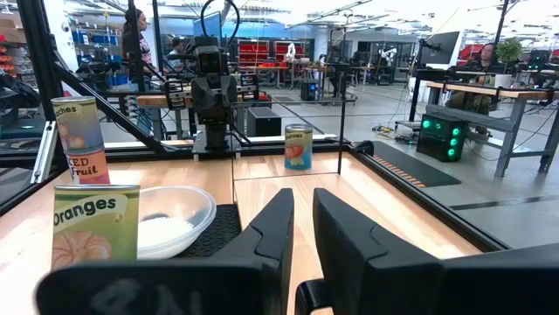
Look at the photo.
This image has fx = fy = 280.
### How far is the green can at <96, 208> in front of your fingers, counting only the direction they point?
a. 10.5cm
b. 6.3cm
a. 10.5cm

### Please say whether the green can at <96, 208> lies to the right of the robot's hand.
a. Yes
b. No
b. No

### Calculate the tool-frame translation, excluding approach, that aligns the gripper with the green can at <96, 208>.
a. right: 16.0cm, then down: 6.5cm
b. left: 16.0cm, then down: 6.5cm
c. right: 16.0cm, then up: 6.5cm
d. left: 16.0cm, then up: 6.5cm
b. left: 16.0cm, then down: 6.5cm

